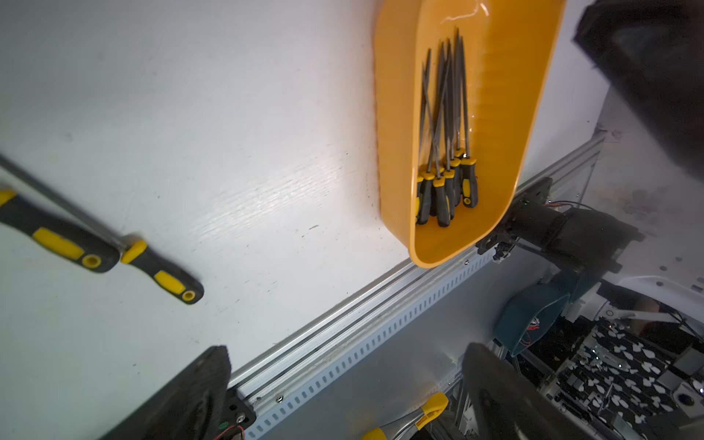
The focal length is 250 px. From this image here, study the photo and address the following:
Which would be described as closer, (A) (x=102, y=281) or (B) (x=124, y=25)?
(B) (x=124, y=25)

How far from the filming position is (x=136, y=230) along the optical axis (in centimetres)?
17.1

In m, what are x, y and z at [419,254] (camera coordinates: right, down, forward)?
(0.076, 0.037, 0.261)

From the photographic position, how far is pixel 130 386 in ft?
0.703

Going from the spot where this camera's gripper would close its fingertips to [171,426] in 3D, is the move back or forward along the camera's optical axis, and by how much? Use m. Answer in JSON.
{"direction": "back", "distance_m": 0.029}

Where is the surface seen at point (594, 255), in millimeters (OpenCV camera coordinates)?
(346, 51, 345)

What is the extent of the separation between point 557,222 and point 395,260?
272mm

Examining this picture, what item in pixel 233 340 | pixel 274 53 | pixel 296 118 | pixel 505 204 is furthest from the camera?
pixel 505 204

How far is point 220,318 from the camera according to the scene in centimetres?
23.3

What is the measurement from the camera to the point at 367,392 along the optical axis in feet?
1.472

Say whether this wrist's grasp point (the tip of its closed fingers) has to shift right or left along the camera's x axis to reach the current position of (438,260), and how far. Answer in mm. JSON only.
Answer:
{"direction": "right", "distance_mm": 98}

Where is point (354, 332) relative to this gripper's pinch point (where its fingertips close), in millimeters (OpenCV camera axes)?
(8, 105, 258)

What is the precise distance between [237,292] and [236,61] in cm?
17.9

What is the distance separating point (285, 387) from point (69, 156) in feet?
1.005

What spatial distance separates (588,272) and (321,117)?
42.2cm

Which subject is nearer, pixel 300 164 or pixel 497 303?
pixel 300 164

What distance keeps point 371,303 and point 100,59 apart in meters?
0.331

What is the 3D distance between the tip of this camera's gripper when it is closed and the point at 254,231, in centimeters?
15.0

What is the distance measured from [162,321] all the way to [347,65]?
25.0cm

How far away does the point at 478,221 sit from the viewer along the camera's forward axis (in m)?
0.305

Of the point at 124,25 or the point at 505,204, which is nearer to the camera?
the point at 124,25

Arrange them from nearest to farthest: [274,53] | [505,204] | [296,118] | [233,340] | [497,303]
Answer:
[274,53], [296,118], [233,340], [505,204], [497,303]

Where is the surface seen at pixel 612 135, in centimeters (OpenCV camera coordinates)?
(57.7, -16.7, 53.7)

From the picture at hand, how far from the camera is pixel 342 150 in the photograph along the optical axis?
22.7 centimetres

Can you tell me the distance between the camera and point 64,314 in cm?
16.9

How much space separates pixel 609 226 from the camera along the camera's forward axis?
351mm

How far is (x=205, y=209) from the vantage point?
0.616 ft
